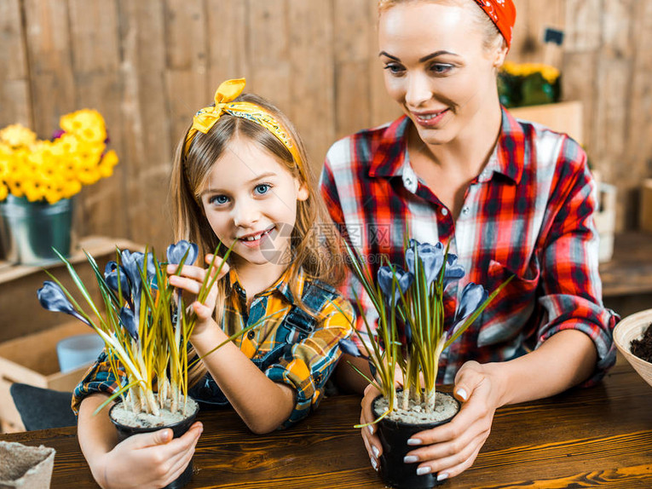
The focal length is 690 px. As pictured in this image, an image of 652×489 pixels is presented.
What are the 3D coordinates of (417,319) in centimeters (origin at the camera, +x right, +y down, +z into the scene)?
(13, 10, 96)

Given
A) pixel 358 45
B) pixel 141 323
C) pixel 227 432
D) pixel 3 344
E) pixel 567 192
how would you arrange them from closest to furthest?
pixel 141 323
pixel 227 432
pixel 567 192
pixel 3 344
pixel 358 45

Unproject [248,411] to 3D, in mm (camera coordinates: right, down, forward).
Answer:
(-120, 258, 1074)

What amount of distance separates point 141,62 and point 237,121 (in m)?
1.85

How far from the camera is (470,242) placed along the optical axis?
1.54 m

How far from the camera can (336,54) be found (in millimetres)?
3141

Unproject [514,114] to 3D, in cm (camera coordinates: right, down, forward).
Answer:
(76, -53, 282)

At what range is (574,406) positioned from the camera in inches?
46.8

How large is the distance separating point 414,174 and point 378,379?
0.61 metres

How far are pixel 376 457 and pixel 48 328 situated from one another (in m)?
2.04

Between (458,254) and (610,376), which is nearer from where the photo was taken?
(610,376)

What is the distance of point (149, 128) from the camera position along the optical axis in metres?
2.96

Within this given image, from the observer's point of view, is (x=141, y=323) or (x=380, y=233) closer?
(x=141, y=323)

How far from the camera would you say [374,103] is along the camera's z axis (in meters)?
3.23

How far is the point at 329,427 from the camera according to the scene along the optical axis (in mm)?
1136

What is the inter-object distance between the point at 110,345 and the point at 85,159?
1.68m

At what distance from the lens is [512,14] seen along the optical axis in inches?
55.4

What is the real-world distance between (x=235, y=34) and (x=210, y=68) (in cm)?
18

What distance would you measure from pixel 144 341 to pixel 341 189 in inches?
29.6

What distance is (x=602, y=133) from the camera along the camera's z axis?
3390 millimetres

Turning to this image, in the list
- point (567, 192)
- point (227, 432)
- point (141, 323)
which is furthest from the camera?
point (567, 192)

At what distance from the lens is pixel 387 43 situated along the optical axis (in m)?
1.30
